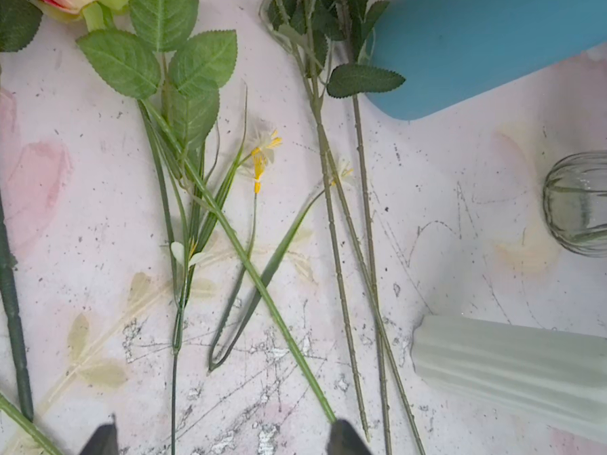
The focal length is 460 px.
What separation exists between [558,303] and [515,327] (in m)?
0.210

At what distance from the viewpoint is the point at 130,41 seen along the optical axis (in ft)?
0.830

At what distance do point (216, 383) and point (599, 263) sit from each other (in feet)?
1.594

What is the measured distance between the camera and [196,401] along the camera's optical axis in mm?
304

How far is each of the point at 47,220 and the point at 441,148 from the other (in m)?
0.350

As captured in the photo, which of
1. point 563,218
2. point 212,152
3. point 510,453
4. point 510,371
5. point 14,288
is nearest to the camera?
point 14,288

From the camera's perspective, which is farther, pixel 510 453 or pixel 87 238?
pixel 510 453

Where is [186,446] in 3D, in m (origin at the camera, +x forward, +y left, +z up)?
(0.300, 0.079, -0.133)

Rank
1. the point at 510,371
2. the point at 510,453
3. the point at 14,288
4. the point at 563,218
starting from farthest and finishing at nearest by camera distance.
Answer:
the point at 563,218, the point at 510,453, the point at 510,371, the point at 14,288

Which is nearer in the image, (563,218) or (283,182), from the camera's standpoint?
(283,182)

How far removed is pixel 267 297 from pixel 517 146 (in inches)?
13.25

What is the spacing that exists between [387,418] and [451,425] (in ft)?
0.254

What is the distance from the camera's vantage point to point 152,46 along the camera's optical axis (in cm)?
25.7

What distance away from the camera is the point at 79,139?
0.265m

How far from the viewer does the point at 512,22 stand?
296mm

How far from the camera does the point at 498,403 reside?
363 mm

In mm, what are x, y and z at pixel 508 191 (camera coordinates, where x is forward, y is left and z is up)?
(508, -202, 37)

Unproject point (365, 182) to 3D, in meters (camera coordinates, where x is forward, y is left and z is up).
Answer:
(0.386, -0.046, 0.036)

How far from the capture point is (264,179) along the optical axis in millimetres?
342

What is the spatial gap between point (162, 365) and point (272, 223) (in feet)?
0.401

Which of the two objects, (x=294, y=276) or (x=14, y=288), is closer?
(x=14, y=288)

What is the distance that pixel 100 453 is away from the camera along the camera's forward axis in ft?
0.267

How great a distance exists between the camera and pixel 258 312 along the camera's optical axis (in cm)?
33.5
